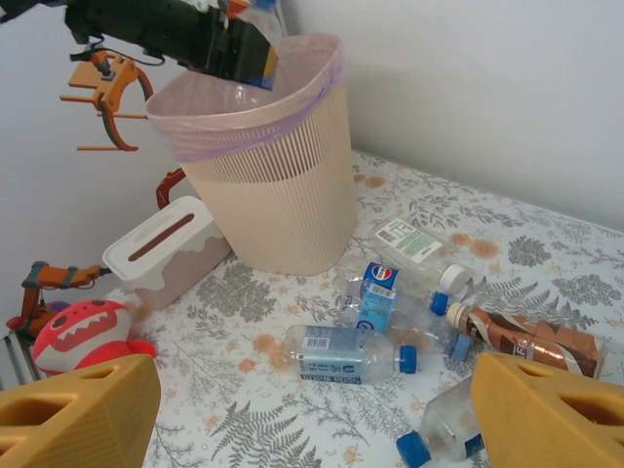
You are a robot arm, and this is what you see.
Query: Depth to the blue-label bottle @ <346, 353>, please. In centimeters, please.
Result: 45.3 centimeters.
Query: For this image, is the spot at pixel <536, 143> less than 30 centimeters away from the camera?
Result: No.
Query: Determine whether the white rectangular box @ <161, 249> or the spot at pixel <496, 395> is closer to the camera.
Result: The spot at pixel <496, 395>.
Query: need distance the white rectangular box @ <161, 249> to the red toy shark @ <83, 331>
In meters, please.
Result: 0.163 meters.
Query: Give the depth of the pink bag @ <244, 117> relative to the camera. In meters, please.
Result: 0.412 meters.
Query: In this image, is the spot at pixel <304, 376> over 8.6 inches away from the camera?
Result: Yes.
